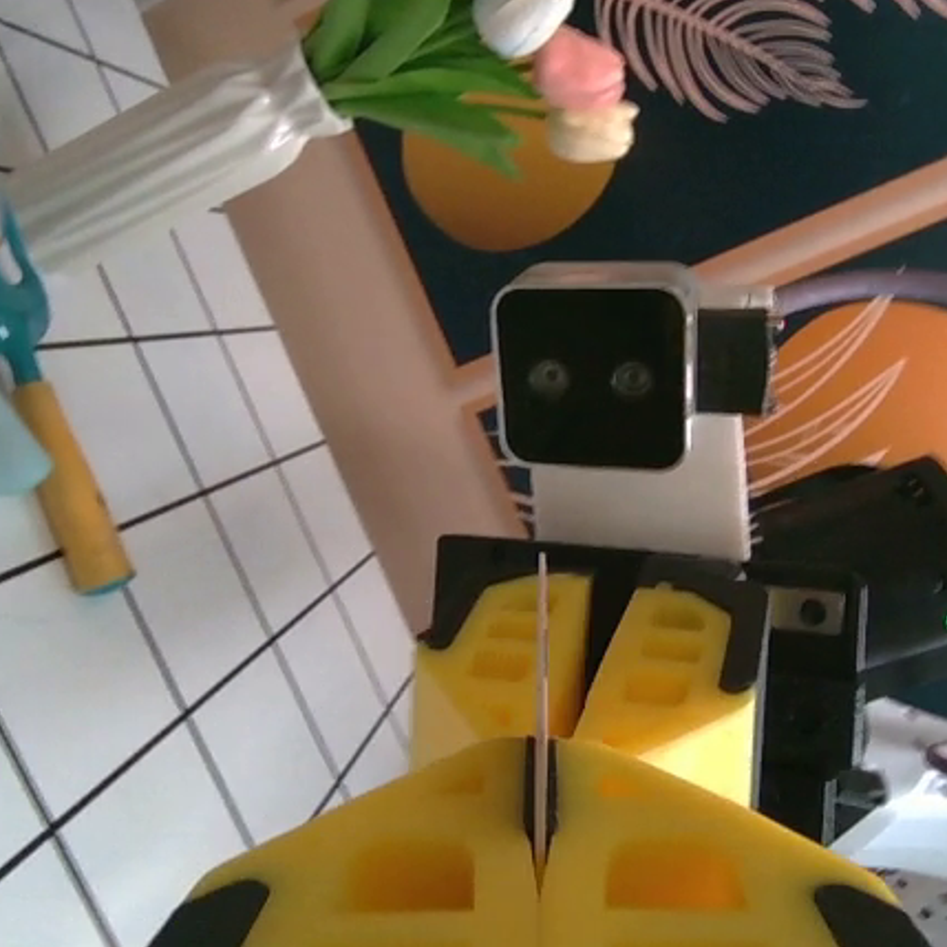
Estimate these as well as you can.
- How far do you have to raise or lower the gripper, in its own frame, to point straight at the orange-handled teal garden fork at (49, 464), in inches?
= 3.8 down
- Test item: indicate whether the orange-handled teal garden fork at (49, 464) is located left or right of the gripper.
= left
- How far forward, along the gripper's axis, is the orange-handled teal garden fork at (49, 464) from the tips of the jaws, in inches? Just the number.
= 10.7
